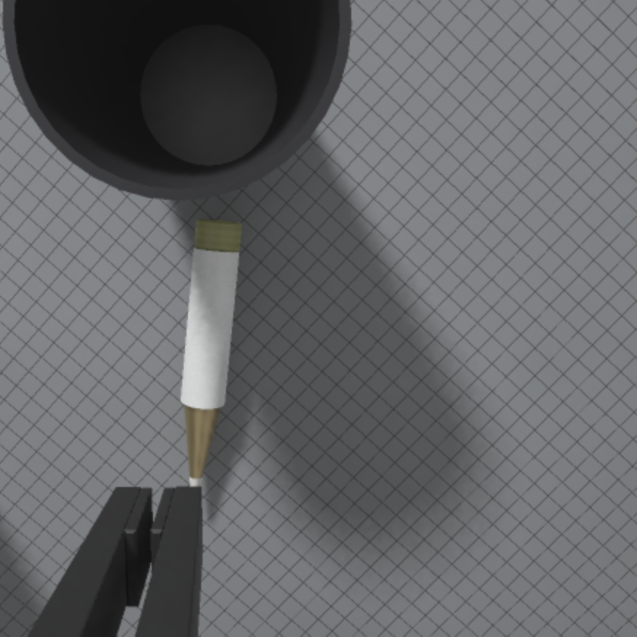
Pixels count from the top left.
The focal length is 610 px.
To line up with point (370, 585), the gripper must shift right.
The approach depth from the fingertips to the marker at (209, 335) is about 12 centimetres.
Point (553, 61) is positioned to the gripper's right.
